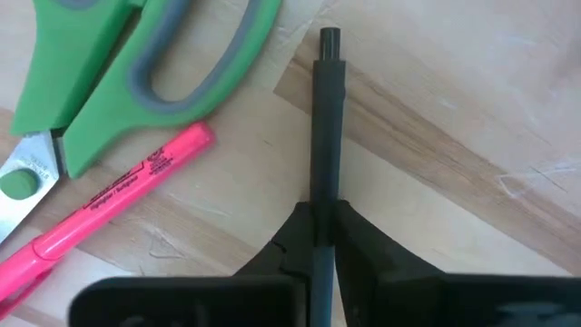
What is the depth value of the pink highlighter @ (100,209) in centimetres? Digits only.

9.1

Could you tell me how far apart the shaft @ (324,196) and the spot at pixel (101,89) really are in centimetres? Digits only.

7.2

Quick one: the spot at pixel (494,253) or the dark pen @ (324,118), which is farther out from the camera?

spot at pixel (494,253)

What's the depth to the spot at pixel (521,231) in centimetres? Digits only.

10.6

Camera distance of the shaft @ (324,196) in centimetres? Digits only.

9.4

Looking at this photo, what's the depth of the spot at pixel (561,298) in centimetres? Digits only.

3.6

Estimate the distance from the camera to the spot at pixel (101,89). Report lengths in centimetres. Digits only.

8.2

